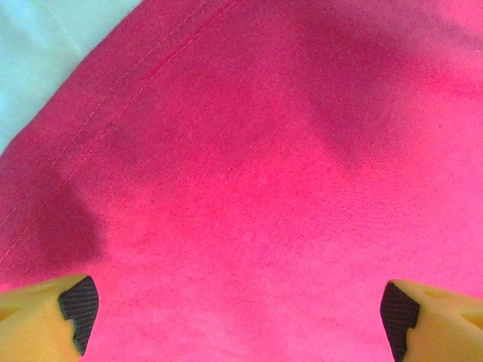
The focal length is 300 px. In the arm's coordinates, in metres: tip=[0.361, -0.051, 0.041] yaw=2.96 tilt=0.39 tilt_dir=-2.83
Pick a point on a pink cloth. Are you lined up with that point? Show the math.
Pink cloth: at (247, 162)
Where the gripper would land: (214, 250)
Offset right in the image: about 0.013 m
Offset up in the image: about 0.036 m
Image right, in the arm's axes = (cos(yaw), sin(yaw)) = (cos(2.96), sin(2.96)) = (-0.984, 0.181)
Image up, in the arm's axes = (-sin(yaw), cos(yaw)) = (-0.181, -0.984)
Move = offset right * image right + offset up * image up = 0.013 * (-0.984, 0.181) + 0.036 * (-0.181, -0.984) = (-0.019, -0.033) m
Goal = tip + move = (0.361, -0.051) + (-0.019, -0.033) = (0.342, -0.084) m
Distance to move = sqrt((-0.019)^2 + (-0.033)^2) = 0.038 m
Lined up (within 0.02 m)? 0.038 >= 0.02, so no
